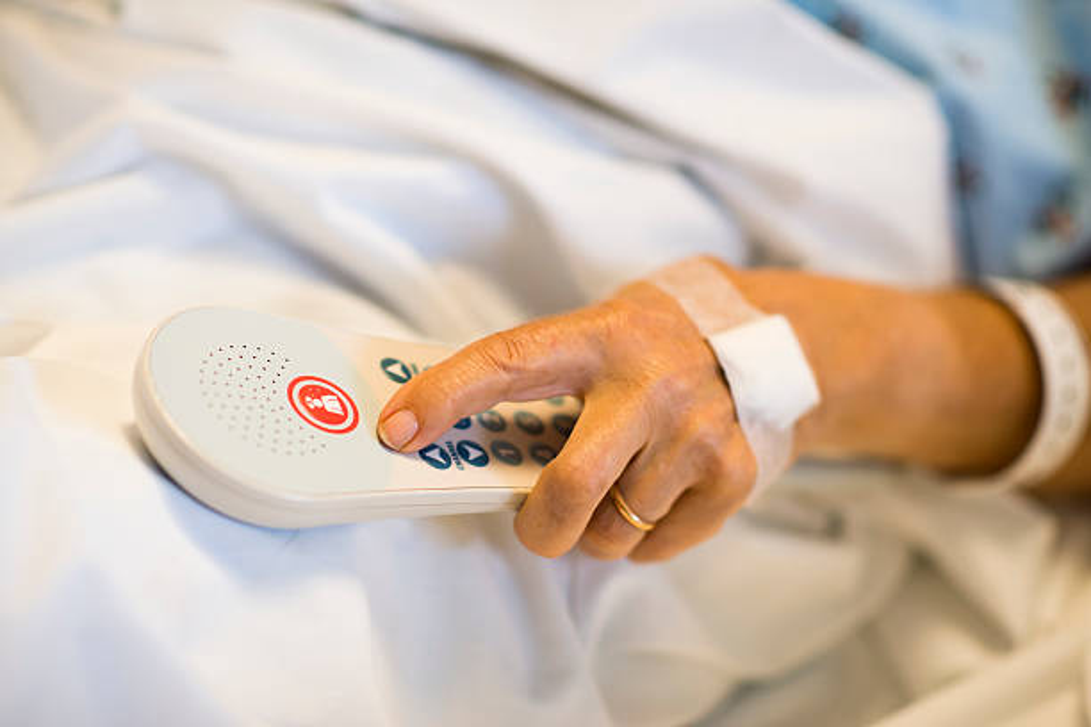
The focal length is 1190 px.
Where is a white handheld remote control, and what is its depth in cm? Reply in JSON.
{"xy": [319, 426], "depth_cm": 35.8}
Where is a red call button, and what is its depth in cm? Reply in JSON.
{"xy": [323, 405], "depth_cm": 36.4}
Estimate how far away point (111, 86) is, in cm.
43.8
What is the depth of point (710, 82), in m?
0.498
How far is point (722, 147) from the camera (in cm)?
48.6
